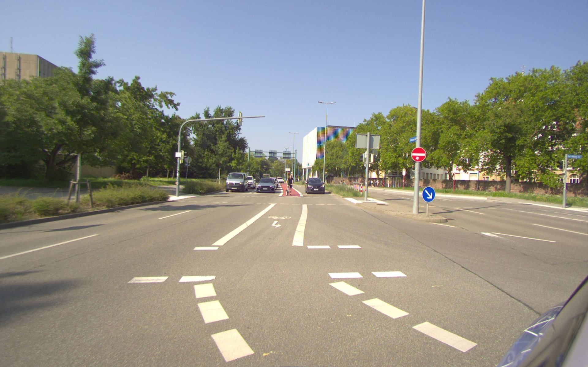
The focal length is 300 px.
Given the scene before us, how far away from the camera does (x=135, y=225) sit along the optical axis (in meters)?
9.08

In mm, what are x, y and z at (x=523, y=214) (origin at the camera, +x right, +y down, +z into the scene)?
(10545, 1491, 13753)

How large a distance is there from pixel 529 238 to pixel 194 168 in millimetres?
64971

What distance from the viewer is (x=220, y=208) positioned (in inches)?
559

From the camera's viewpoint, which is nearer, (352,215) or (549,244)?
(549,244)

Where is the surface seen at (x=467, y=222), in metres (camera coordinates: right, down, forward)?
(6.24, 1.43, 10.67)

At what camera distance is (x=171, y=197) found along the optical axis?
19.8 meters

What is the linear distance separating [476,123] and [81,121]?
5785cm

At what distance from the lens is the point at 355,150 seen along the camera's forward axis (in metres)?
73.3

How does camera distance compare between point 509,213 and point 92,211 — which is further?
point 509,213

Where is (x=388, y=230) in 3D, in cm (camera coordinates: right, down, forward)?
(284, 140, 874)

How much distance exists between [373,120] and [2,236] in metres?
76.8

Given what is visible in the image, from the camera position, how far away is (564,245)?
6.96 m

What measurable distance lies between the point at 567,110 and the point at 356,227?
48185 mm

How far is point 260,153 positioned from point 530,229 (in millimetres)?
62272

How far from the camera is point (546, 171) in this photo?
45.5 m

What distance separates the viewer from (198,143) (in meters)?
67.5

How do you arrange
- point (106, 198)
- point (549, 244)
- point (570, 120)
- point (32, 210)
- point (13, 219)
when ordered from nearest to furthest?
point (549, 244), point (13, 219), point (32, 210), point (106, 198), point (570, 120)

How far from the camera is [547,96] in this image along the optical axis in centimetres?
4219

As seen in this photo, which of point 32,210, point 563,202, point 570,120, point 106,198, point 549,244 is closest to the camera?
point 549,244

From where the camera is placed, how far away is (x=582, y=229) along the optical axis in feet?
30.5

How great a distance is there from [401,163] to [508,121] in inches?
1259
